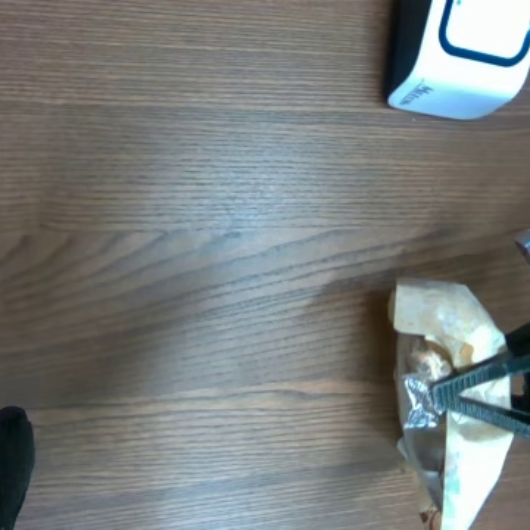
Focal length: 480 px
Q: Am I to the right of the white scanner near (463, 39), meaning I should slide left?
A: no
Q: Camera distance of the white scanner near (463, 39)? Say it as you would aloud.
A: thirty-two centimetres
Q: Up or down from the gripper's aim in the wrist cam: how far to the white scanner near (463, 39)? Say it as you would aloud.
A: seven centimetres up
